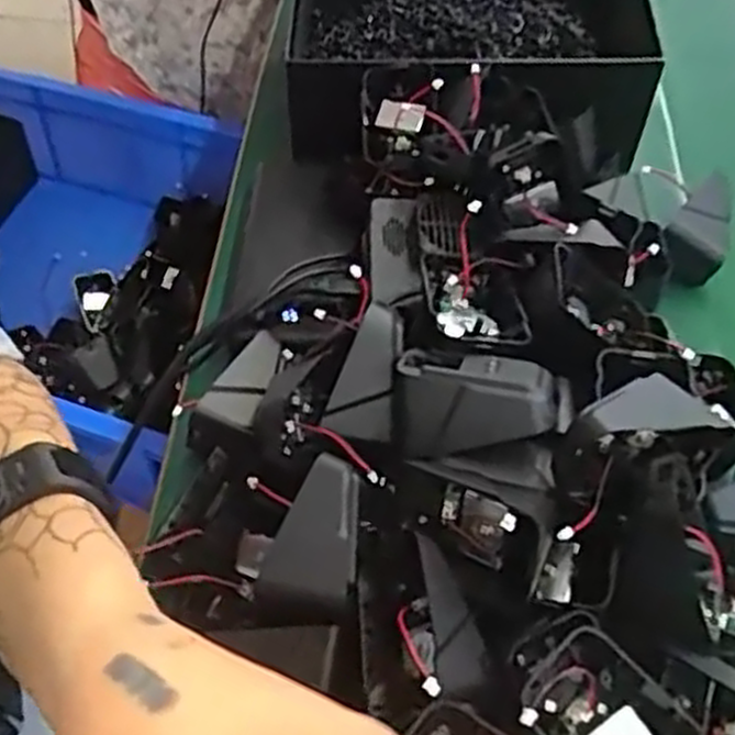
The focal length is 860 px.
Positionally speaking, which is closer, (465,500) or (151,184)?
(465,500)

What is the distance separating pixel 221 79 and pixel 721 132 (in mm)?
646

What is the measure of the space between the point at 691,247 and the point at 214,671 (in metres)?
0.41

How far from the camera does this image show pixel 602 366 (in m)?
0.40

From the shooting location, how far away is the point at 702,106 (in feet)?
3.74

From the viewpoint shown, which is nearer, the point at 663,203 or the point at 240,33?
the point at 663,203

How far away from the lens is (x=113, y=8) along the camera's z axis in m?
0.98

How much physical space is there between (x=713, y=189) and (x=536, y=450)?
0.25 m

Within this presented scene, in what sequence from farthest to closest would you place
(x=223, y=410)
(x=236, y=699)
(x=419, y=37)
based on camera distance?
(x=419, y=37)
(x=223, y=410)
(x=236, y=699)

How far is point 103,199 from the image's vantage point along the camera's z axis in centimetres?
102.0

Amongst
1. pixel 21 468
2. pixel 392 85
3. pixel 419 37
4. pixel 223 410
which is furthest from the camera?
pixel 419 37

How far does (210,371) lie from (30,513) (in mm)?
213

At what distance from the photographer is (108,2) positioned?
3.199 ft

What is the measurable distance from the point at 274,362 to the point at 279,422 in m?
0.07

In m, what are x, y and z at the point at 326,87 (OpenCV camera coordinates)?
(-0.026, -0.177, 0.538)

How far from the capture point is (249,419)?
431 millimetres

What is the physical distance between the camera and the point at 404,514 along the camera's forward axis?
0.37 meters

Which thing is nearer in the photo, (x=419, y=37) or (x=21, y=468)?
(x=21, y=468)

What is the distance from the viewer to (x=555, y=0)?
64.8 centimetres

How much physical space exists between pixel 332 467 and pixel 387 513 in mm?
31

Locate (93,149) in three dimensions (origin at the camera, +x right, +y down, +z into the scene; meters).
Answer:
(-0.318, -0.253, 0.970)

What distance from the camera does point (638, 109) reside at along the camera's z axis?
58.5 cm

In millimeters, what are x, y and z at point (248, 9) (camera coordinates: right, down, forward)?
(-136, -408, 962)
